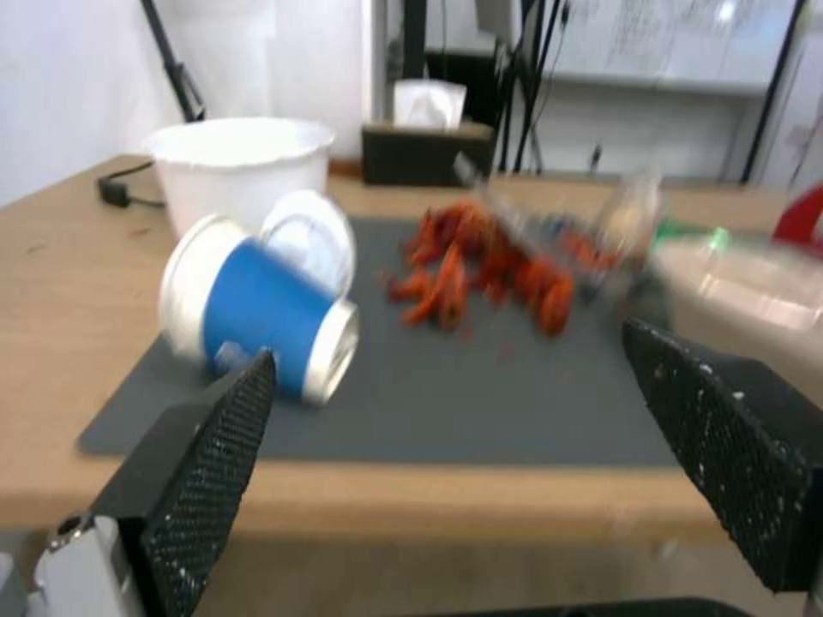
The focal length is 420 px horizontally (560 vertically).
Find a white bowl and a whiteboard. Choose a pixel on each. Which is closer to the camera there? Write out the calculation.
White bowl: at (232, 165), depth ≈ 43.1 cm
Whiteboard: at (699, 44), depth ≈ 236.0 cm
Depths: 43.1 < 236.0
Answer: white bowl
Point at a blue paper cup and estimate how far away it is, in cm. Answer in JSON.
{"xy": [232, 301], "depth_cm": 29.4}
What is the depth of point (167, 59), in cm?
65.1
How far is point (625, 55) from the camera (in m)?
2.36
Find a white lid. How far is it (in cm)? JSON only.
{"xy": [307, 230], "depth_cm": 35.8}
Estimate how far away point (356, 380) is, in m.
0.34
